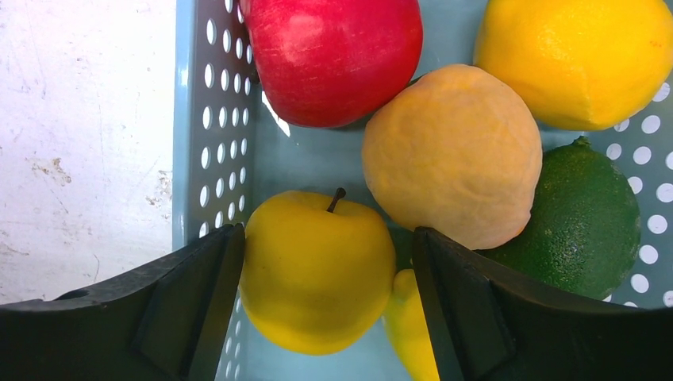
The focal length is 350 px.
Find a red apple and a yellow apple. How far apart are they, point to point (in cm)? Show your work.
Red apple: pixel (337, 47), depth ≈ 11.9 cm
Yellow apple: pixel (318, 265), depth ≈ 13.5 cm
Gap in the image plane ≈ 7.9 cm
Depth gap = 13.5 − 11.9 = 1.6 cm
Straight-line distance = √(gap in the image plane² + depth gap²) = √(7.9² + 1.6²) = 8.1 cm
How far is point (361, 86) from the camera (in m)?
0.129
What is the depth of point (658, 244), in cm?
15.6
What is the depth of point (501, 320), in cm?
7.3
